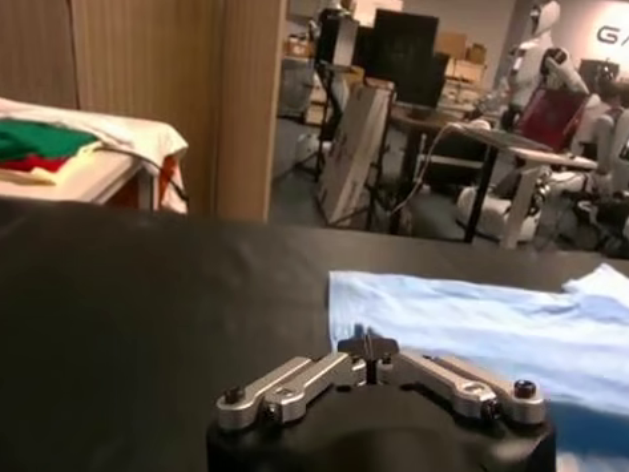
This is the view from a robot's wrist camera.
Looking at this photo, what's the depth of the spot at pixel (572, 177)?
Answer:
~198.0 centimeters
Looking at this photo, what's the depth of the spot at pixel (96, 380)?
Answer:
~31.4 centimeters
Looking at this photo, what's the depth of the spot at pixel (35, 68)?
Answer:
~156.3 centimeters
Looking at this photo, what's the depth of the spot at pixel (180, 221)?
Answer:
~56.7 centimeters
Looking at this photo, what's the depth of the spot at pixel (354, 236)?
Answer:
~60.1 centimeters
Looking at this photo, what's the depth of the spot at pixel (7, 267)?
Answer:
~42.6 centimeters
